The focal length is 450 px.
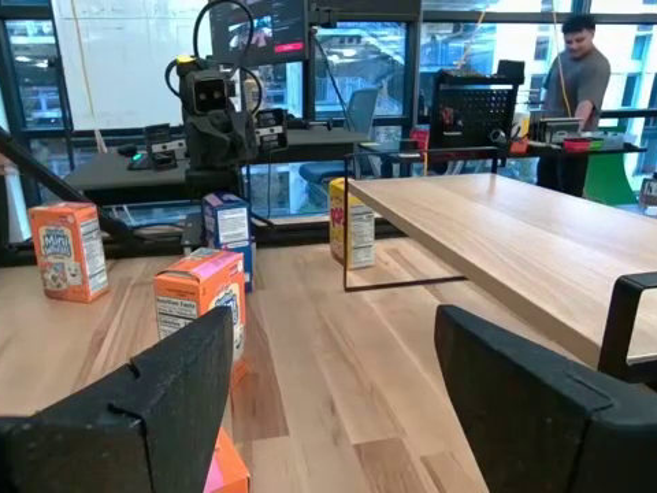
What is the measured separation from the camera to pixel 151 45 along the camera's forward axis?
9.713 ft

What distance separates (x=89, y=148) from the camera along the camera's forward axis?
10.109ft

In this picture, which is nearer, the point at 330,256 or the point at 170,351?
the point at 170,351

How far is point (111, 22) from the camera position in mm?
2878

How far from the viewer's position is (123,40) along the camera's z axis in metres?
2.916

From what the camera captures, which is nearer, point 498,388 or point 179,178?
point 498,388

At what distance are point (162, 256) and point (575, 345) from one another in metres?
0.643

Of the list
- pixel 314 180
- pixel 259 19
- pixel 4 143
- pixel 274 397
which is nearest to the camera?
pixel 274 397

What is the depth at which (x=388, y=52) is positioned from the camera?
3614mm

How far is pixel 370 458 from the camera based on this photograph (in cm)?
32.2

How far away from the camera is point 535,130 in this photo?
2.755 metres

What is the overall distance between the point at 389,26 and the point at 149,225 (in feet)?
10.889

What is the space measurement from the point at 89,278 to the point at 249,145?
0.873ft

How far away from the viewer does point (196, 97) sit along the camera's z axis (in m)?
0.554

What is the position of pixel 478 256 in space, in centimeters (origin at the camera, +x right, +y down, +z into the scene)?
(9.8, 0.7, 30.0)

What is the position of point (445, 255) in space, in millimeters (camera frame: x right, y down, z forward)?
(82, 6, 319)

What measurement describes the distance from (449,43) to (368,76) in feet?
2.444

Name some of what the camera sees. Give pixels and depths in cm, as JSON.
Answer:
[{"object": "shelf plank", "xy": [508, 240], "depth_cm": 33.1}]
